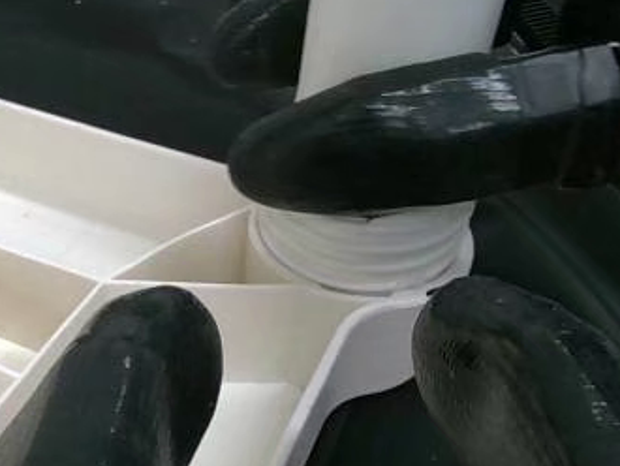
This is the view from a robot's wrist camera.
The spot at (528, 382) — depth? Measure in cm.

7.3

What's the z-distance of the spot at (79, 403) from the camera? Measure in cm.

6.6

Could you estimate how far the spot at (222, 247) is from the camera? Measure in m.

0.206

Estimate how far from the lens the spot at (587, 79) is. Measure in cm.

14.7

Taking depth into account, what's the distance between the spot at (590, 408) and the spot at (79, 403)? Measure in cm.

4.4

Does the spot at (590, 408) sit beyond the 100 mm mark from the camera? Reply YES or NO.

NO

